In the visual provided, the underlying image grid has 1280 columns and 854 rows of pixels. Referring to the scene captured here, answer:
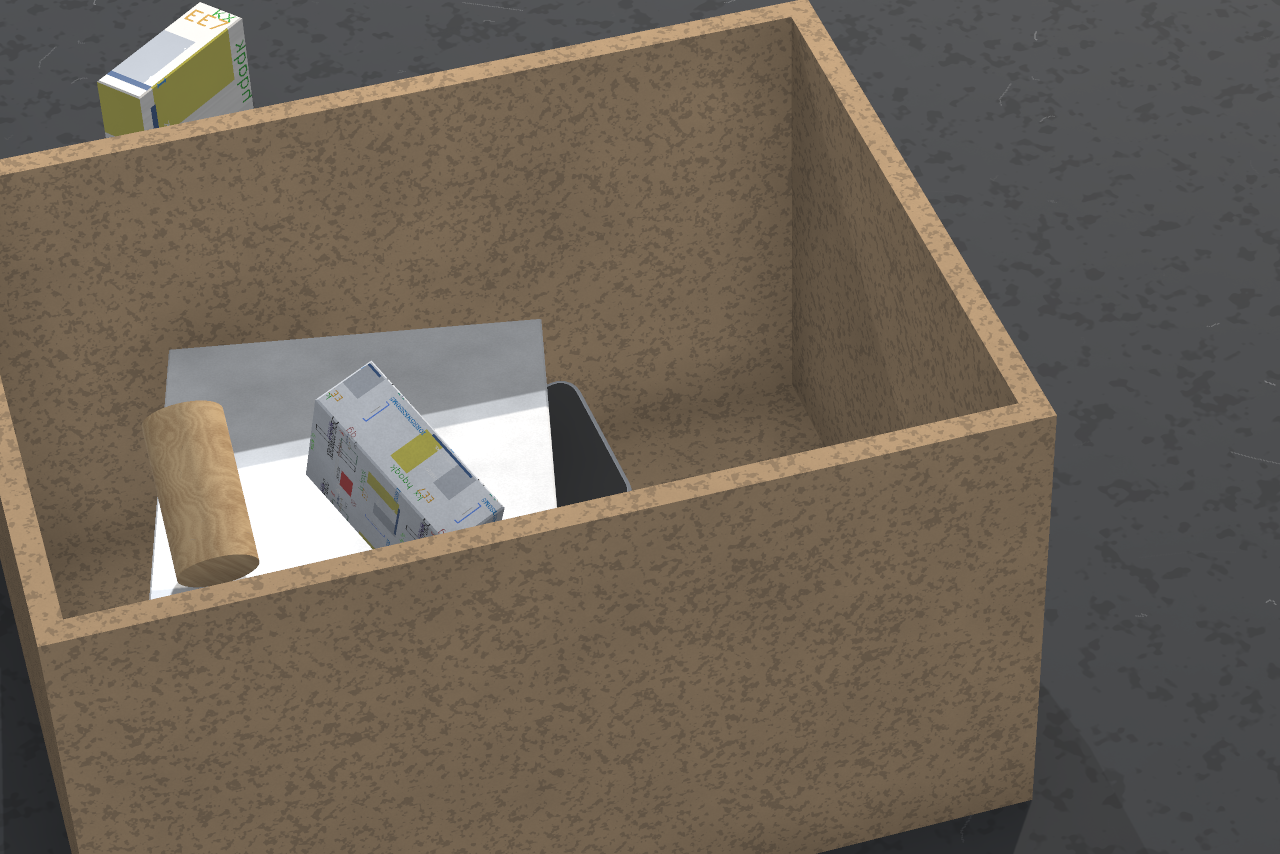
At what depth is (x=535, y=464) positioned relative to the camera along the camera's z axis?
1486 mm

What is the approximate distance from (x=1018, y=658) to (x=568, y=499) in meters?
0.239

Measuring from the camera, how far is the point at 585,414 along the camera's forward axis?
5.298 feet

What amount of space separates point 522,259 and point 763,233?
117mm

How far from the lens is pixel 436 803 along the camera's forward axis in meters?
1.415

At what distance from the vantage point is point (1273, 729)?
5.086 feet

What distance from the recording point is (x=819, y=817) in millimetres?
1490

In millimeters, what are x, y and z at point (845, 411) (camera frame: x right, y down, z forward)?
(95, -7, 1641)

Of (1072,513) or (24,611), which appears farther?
(1072,513)

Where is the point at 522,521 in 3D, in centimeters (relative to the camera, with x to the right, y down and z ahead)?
(-4.4, 3.6, 134.2)

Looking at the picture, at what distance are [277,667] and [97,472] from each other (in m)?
0.322

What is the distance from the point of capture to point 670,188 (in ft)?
5.338

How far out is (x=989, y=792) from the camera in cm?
151.2

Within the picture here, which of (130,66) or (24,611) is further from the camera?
(130,66)

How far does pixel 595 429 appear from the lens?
5.286 ft

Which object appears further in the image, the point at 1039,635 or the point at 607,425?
the point at 607,425

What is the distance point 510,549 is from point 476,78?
0.973ft

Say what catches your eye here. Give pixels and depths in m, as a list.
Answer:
- cylinder (200, 494): 1.406 m
